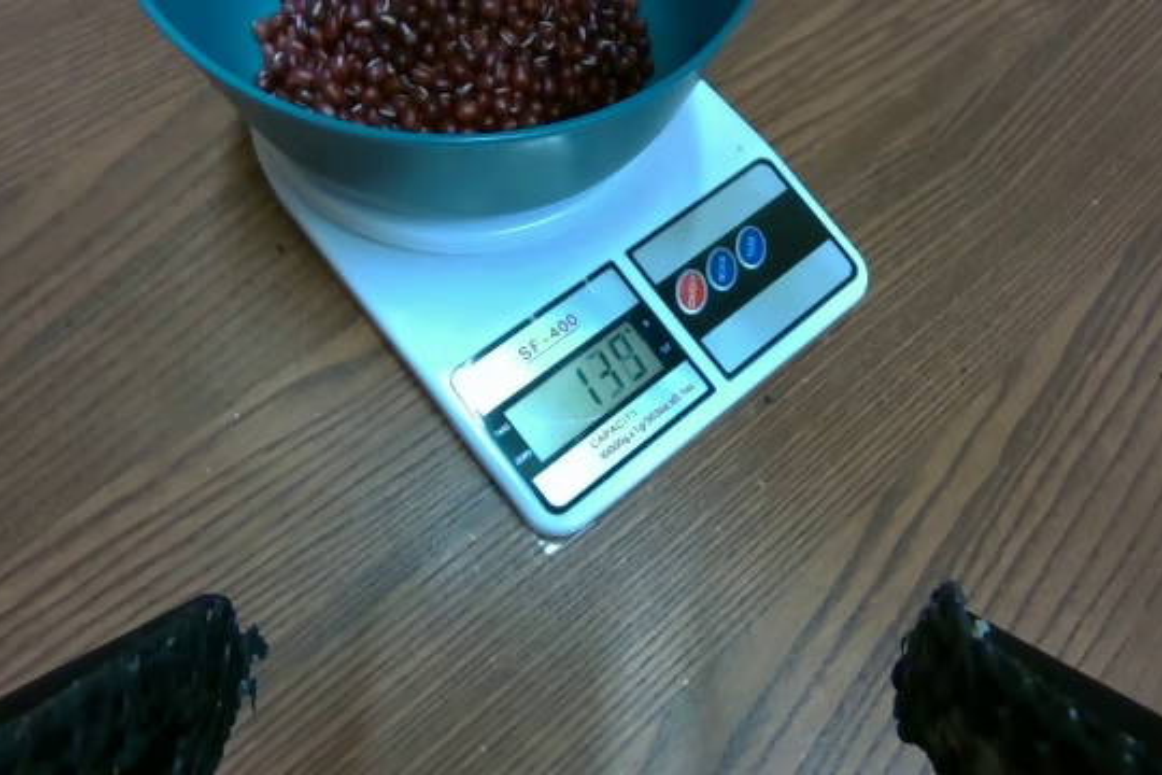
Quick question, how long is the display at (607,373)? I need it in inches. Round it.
My estimate is 2 inches.

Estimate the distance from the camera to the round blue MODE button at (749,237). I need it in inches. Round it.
The camera is 10 inches from the round blue MODE button at (749,237).

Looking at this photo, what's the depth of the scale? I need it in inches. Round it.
The camera is 9 inches from the scale.

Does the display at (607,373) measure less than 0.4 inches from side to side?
No

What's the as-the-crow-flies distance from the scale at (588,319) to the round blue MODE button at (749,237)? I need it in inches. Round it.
roughly 3 inches

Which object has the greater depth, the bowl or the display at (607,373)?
The display is the more distant one.

